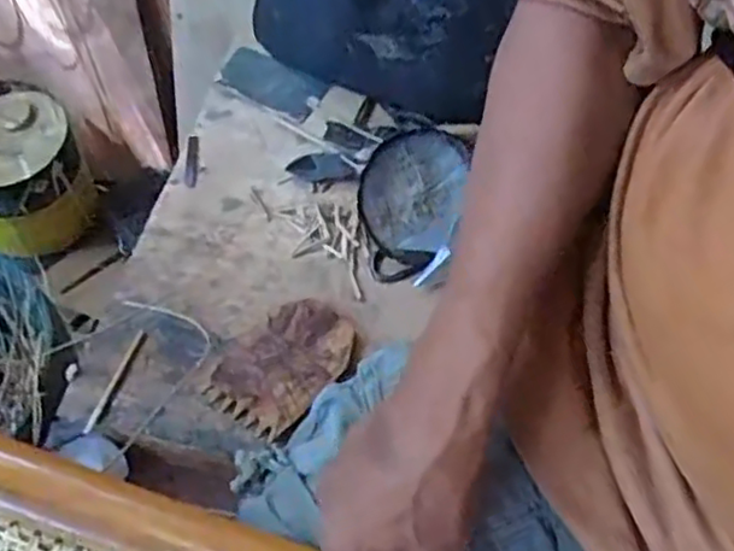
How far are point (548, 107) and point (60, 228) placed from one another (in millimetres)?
777

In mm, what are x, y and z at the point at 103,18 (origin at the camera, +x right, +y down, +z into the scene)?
(-325, -316, 952)

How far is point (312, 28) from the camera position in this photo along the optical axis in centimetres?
63.6

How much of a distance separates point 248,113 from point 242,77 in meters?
0.041

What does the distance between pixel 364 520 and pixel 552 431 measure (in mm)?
111

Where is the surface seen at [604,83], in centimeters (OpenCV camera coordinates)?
(11.4, -9.2, 36.3)

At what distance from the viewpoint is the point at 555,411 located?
0.375m

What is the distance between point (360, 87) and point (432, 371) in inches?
14.96

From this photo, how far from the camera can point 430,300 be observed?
1.874 feet

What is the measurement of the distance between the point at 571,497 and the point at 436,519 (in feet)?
0.289

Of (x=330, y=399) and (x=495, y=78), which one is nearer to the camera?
(x=495, y=78)

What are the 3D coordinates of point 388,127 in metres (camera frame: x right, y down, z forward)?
(0.018, -0.125, 0.641)

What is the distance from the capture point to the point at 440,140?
57.9cm

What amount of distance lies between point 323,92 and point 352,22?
7.7 cm

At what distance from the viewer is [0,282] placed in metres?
0.664

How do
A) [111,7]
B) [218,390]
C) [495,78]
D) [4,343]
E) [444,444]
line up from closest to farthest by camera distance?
[444,444] → [495,78] → [218,390] → [4,343] → [111,7]

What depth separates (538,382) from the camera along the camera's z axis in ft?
1.234

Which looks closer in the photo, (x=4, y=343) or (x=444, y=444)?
(x=444, y=444)

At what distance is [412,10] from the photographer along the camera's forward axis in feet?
1.932

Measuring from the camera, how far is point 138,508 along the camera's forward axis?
0.419m

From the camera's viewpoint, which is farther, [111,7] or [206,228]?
[111,7]

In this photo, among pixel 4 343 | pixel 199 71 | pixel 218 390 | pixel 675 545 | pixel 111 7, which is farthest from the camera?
pixel 111 7

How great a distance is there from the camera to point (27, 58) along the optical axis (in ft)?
3.423
